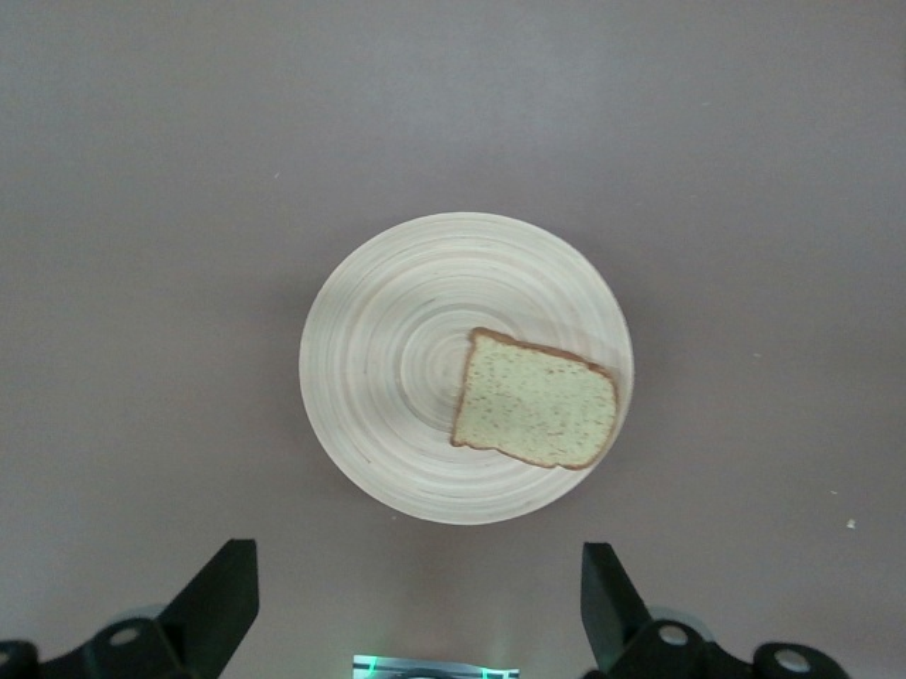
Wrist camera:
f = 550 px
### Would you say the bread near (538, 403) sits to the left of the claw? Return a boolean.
false

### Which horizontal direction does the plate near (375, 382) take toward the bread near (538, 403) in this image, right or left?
right

